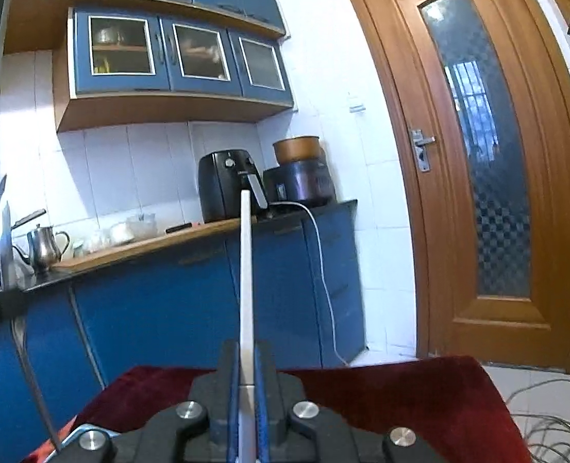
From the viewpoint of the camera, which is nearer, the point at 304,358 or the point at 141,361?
the point at 141,361

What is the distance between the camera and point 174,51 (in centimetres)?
105.0

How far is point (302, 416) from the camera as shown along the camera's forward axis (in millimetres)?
72

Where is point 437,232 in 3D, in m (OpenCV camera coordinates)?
(0.660, -0.010, 1.253)

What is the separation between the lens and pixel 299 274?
118.1cm

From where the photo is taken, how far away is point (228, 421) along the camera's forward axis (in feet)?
0.229

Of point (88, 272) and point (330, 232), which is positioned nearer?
point (88, 272)

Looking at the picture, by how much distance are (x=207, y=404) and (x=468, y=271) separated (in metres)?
1.383

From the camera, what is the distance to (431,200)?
125.1 cm

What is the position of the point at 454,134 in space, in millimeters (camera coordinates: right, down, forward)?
(703, -412, 1129)

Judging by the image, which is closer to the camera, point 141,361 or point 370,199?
point 141,361

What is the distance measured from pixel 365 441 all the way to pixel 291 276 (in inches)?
42.67

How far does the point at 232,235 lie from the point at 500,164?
1.067m

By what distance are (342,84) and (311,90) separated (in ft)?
0.594

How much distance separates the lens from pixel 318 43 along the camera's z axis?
1411 mm

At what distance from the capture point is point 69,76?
29.85 inches

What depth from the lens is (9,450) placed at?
37.9 centimetres

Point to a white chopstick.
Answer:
(246, 282)
